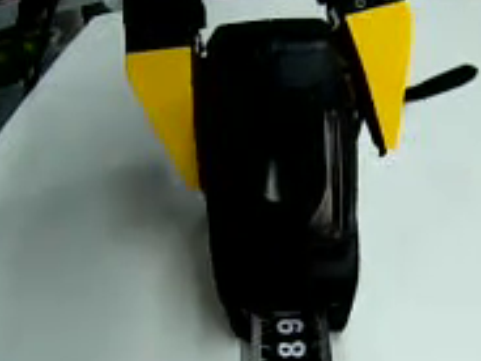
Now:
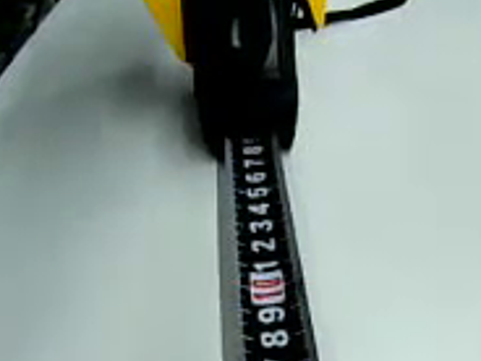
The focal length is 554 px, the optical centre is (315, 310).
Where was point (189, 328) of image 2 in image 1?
out of view
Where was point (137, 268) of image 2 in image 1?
out of view
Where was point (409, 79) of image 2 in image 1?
out of view
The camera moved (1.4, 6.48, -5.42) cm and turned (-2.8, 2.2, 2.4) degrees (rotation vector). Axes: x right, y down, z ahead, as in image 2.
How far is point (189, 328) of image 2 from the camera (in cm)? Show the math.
Same point in image 1: out of view, so can't triangulate
Depth by eye ~ 17.5 cm
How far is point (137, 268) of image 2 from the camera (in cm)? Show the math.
Same point in image 1: out of view, so can't triangulate
Depth by eye ~ 19.2 cm
